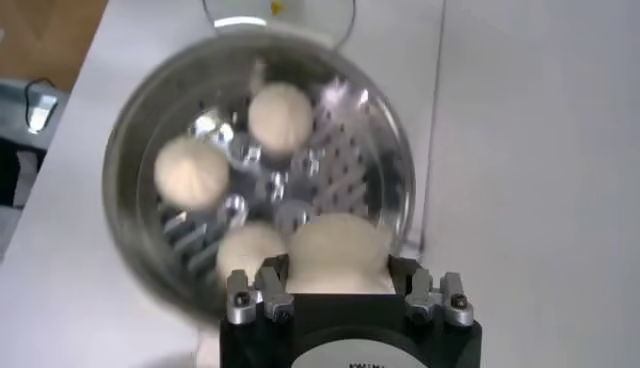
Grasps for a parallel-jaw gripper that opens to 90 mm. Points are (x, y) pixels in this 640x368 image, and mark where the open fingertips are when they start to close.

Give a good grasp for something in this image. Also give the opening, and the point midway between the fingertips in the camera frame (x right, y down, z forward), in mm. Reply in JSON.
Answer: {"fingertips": [[249, 100], [314, 138]], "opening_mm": 89, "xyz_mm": [-50, -78, 391]}

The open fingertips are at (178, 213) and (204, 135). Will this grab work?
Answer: Yes

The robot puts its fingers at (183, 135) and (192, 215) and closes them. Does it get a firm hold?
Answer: Yes

